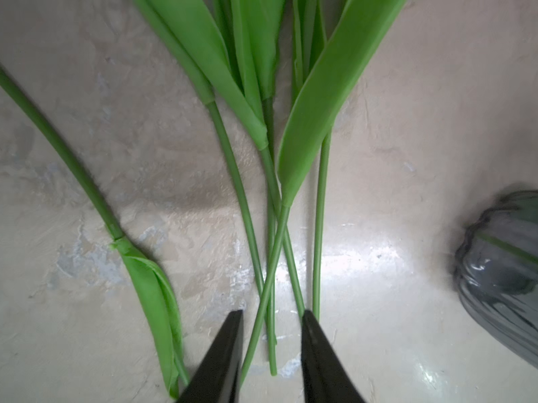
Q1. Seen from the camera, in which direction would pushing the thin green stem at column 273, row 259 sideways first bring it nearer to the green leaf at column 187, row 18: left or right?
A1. Left

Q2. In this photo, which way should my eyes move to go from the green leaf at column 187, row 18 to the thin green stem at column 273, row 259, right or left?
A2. Right

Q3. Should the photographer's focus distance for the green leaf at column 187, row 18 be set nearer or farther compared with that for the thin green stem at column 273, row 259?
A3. Nearer

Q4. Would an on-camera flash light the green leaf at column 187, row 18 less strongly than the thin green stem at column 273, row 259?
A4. No

